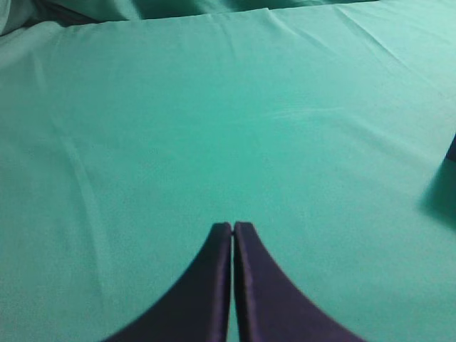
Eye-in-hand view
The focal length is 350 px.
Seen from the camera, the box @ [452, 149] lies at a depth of 32.3 cm.
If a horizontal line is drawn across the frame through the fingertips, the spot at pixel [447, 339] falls below it.
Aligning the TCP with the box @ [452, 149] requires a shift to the right.
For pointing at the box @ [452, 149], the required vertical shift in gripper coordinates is down.
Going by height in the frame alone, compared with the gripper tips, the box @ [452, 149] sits higher.
